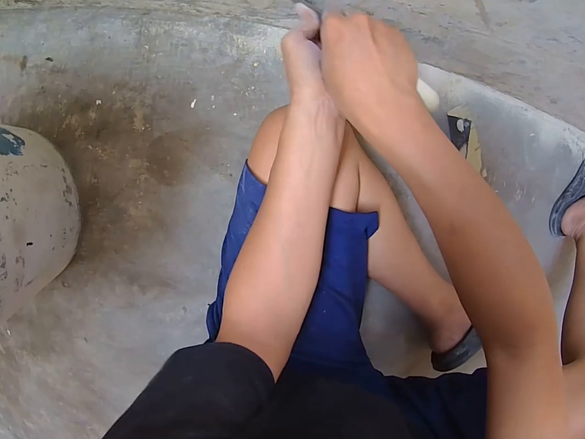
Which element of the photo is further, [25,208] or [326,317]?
[326,317]

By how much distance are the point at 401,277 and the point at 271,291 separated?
0.230 m

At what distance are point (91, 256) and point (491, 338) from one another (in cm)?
54.2

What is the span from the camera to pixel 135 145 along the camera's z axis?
442 mm

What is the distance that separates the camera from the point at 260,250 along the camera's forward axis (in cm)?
33.4

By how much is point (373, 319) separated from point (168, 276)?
1.146 ft

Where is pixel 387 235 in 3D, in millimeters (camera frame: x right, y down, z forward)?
(126, 23, 438)

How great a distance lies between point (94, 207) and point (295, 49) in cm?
37.0

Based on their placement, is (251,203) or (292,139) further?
(251,203)

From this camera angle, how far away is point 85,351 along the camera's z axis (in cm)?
49.7

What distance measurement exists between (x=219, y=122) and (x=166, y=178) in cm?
11.0

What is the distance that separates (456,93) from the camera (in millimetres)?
499

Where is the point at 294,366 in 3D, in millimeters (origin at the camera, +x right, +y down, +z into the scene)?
(5, 171, 367)

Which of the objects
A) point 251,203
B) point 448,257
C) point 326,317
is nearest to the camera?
point 448,257

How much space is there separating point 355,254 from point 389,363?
0.315 m

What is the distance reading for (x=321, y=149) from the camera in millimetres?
318

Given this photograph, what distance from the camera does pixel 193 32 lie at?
422mm

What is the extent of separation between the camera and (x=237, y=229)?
389mm

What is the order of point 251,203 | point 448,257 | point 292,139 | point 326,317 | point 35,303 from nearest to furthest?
point 448,257 < point 292,139 < point 251,203 < point 326,317 < point 35,303

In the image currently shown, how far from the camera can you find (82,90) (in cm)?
41.3

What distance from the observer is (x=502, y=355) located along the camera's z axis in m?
0.243

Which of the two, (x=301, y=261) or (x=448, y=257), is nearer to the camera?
(x=448, y=257)

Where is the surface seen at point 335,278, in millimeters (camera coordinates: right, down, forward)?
(52, 71, 400)
